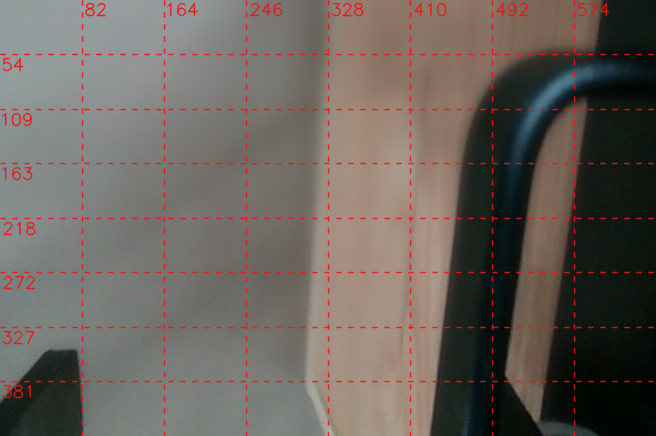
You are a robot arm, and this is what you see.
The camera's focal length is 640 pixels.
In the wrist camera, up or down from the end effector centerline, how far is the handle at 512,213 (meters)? Up: 0.047 m
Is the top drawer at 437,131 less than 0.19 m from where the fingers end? Yes
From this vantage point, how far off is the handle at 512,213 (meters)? Roughly 0.103 m
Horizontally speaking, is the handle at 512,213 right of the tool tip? Yes
